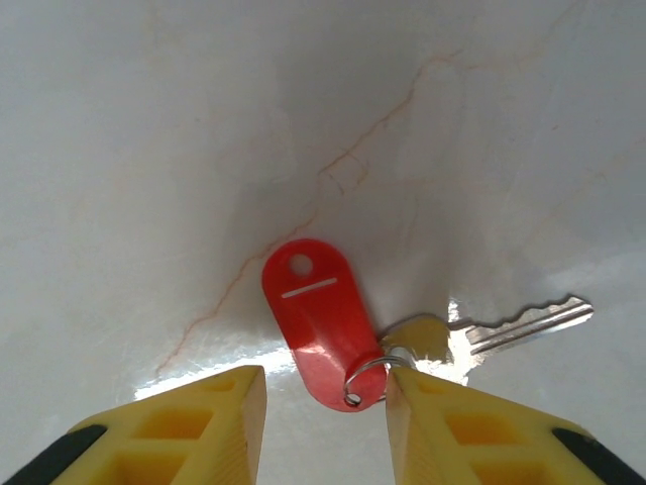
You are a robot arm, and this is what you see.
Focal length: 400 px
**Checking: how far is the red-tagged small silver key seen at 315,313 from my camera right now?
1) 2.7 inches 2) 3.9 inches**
2)

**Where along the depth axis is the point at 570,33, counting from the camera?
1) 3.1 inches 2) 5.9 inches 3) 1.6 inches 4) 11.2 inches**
1)

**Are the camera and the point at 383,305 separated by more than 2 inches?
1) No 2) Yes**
2)

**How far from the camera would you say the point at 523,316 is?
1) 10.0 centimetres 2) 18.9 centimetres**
1)

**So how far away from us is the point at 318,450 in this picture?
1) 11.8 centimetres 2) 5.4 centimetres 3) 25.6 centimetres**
1)

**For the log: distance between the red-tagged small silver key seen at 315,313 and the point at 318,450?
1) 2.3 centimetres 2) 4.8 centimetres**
2)

